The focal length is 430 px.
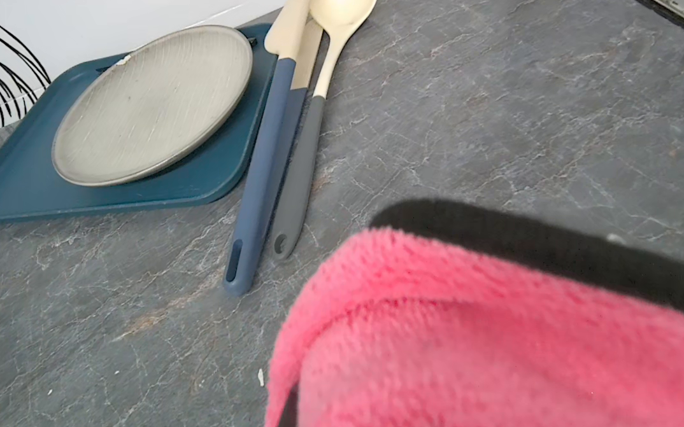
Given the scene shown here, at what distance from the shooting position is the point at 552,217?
0.247 metres

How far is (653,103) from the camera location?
268mm

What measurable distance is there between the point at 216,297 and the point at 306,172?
0.099m

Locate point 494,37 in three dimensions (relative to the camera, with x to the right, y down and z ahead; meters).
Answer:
(0.127, -0.139, 0.344)

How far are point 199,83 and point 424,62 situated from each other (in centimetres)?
21.6

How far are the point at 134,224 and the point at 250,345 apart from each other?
154mm

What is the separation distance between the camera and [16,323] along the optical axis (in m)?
0.321

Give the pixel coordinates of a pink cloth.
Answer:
(500, 376)

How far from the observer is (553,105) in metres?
0.289

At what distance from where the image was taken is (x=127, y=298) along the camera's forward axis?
0.304m

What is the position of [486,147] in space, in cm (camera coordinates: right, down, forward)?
(9.8, -4.3, 28.7)

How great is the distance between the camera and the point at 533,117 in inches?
11.36

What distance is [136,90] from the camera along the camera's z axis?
0.432 metres

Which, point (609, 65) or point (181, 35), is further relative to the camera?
point (181, 35)

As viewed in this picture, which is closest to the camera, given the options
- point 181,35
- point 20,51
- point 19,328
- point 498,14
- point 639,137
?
point 639,137

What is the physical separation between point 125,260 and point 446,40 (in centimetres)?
31.0

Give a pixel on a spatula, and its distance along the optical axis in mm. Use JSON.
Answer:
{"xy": [270, 152], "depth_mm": 304}

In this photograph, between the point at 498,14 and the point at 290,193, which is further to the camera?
the point at 498,14

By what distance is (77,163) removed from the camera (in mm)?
376
